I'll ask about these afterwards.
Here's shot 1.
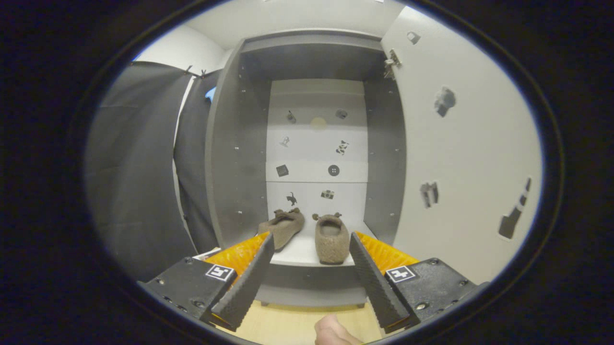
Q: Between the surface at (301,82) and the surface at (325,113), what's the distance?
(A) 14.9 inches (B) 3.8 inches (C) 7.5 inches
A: C
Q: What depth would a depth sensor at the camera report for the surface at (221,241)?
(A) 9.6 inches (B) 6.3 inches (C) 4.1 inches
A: A
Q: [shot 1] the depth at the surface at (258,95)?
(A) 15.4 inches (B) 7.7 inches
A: A
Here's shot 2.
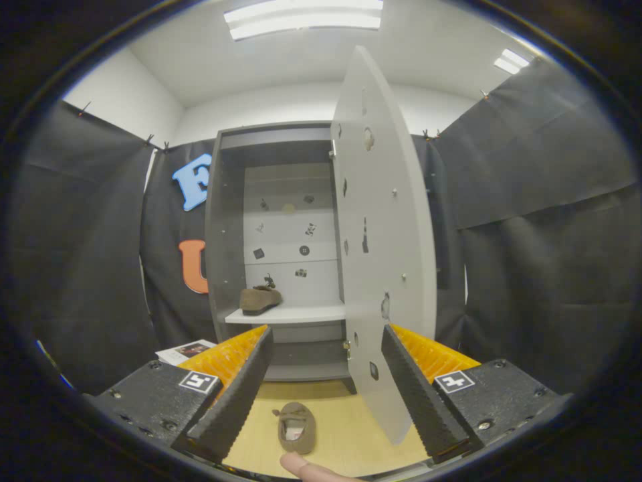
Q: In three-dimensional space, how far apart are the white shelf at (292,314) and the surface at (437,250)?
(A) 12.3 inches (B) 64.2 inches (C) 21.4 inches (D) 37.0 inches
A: D
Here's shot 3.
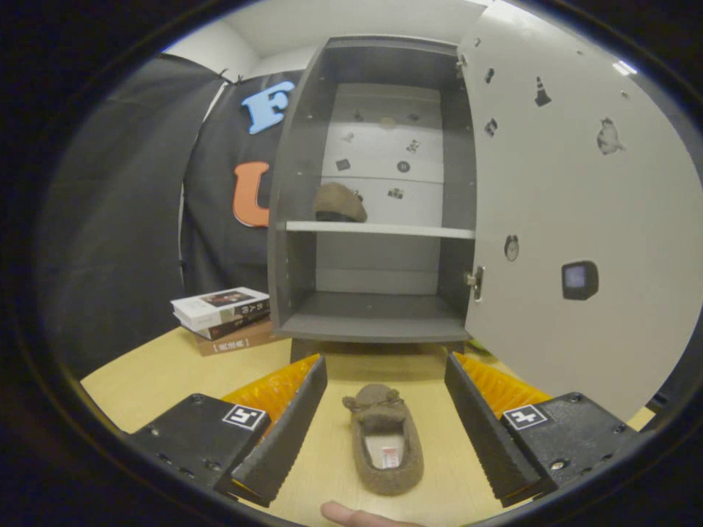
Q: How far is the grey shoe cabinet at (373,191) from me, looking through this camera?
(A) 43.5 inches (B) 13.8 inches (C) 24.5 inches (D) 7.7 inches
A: C
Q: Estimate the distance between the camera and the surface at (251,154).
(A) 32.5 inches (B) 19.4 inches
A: A
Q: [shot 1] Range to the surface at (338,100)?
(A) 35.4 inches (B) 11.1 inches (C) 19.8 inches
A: C
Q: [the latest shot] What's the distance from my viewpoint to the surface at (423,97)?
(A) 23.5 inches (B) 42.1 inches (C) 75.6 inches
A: A
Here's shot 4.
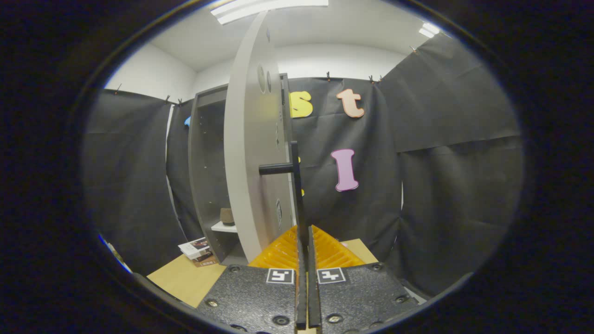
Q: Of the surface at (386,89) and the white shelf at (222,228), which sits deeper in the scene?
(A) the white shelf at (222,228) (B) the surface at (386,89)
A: B
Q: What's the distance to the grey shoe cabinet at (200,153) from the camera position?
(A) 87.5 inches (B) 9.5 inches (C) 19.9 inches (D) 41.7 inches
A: C
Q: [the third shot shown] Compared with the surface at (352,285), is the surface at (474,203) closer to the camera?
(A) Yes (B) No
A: A
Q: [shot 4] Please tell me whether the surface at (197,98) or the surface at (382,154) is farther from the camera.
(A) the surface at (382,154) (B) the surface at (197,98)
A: A
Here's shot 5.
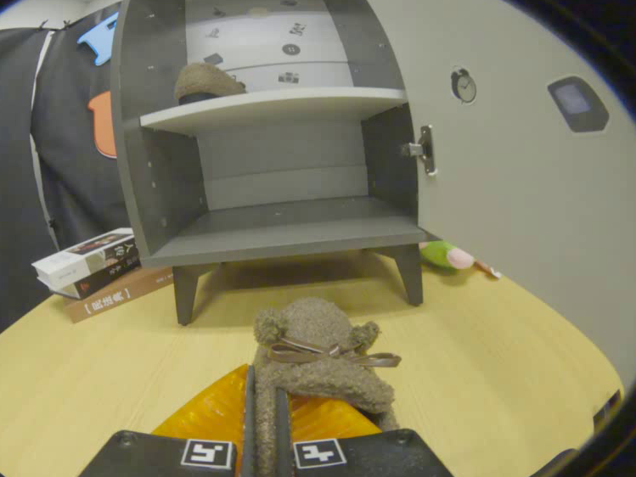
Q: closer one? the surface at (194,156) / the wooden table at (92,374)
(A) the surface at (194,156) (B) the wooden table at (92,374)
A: B
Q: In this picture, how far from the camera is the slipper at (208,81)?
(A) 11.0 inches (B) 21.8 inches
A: A
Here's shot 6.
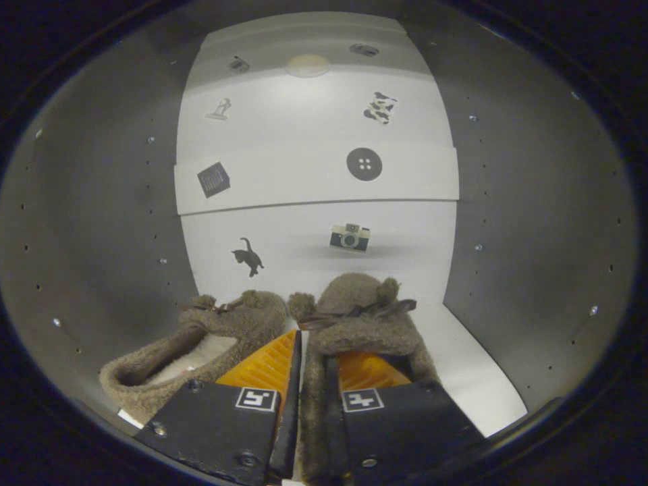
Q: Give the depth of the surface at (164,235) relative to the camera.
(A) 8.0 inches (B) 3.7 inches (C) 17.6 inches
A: A
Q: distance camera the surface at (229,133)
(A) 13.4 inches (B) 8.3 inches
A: B
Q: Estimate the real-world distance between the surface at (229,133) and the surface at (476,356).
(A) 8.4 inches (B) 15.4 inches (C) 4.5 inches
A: B
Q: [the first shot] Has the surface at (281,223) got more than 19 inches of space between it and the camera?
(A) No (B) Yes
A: A
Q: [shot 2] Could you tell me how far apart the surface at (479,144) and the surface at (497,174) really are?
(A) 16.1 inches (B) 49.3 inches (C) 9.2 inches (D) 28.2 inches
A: C
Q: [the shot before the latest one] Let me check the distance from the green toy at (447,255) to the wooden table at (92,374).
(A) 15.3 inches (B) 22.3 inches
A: B
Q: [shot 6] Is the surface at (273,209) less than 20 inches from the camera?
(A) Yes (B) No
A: A
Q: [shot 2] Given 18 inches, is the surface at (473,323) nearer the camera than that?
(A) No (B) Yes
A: A
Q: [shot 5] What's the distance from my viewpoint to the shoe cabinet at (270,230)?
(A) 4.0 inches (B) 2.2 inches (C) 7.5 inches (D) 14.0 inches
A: D
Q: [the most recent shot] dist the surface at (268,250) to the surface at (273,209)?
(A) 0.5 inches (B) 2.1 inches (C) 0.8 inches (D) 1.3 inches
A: B
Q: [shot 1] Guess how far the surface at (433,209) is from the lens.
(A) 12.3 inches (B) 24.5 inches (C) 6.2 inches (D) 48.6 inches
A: C
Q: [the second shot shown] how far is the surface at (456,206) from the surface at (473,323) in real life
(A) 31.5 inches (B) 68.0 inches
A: A
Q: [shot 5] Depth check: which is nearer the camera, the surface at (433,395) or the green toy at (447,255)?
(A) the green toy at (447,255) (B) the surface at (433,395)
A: B
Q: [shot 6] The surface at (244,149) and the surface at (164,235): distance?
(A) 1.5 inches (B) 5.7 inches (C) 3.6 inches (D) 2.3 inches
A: B
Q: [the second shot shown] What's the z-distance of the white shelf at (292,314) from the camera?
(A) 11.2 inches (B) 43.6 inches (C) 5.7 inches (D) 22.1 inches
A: D
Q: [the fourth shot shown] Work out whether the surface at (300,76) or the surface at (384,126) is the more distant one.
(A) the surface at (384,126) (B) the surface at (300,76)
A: B
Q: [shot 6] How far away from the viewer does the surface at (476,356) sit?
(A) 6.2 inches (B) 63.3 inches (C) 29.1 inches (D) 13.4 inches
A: A
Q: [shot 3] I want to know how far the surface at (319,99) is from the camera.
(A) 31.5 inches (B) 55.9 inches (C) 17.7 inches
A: C
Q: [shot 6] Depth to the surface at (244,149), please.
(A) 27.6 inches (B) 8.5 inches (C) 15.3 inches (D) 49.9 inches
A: B
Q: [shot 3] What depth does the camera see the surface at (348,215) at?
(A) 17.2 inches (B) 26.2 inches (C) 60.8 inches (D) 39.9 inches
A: A
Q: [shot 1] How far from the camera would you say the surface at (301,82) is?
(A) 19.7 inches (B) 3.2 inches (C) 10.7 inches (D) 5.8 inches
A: A
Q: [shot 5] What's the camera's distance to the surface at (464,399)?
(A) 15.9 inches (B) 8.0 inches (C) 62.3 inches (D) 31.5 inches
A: B
